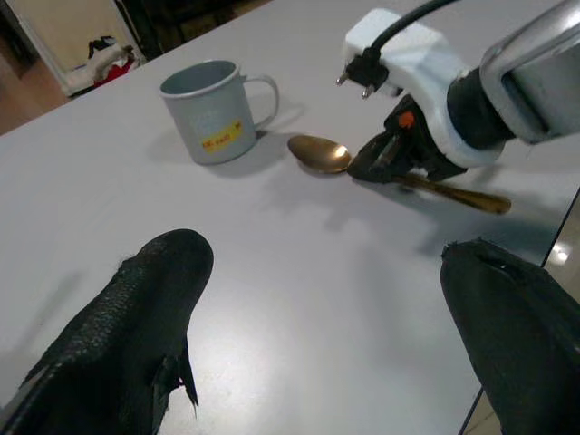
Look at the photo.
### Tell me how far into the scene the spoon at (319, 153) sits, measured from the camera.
roughly 33.7 cm

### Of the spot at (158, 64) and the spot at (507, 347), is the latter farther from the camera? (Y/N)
N

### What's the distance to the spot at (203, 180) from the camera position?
roughly 36.0 cm

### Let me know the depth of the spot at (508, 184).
roughly 27.1 cm

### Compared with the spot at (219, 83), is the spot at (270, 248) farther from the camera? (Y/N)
N

